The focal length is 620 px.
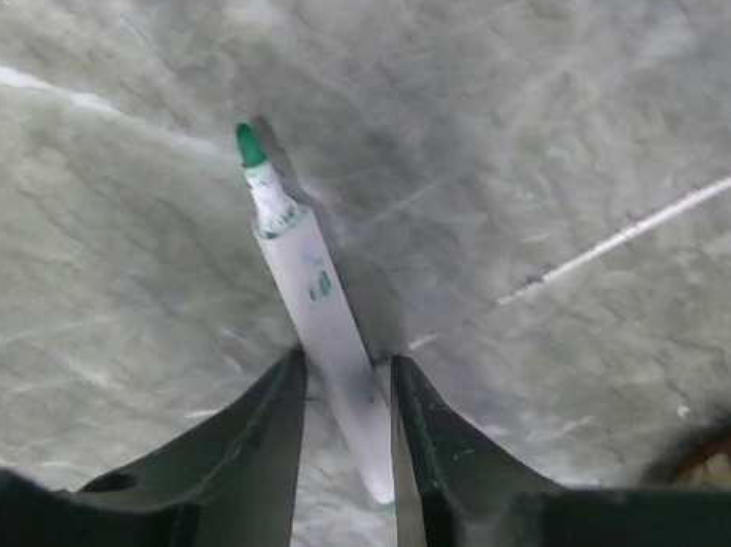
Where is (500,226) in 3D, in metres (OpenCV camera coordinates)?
(0.029, -0.010, 0.135)

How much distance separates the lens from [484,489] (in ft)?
0.23

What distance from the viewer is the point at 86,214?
123mm

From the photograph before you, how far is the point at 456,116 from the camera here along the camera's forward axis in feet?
0.39

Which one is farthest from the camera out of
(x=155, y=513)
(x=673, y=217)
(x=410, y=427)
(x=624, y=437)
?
(x=624, y=437)

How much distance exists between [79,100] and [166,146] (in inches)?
0.65

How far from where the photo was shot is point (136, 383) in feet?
0.49

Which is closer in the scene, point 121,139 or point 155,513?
point 155,513

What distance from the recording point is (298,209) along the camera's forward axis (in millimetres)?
125

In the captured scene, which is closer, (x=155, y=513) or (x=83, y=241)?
(x=155, y=513)

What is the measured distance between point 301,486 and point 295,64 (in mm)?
119

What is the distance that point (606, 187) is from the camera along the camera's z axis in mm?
132

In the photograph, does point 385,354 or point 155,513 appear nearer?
point 155,513

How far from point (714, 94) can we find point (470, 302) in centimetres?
6.6

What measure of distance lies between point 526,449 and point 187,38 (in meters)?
0.14

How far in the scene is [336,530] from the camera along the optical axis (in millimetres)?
191

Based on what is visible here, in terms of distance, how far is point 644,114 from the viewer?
123mm

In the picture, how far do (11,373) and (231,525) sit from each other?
9.6cm

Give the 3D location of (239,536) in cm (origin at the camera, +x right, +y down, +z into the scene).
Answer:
(-1.6, 3.5, 8.0)

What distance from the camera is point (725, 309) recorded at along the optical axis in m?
0.15

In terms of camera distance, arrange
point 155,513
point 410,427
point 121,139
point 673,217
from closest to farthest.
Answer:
point 155,513 < point 410,427 < point 121,139 < point 673,217

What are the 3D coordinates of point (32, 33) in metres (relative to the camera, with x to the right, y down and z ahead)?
(-0.056, -0.040, 0.104)

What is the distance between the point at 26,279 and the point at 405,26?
9.3cm
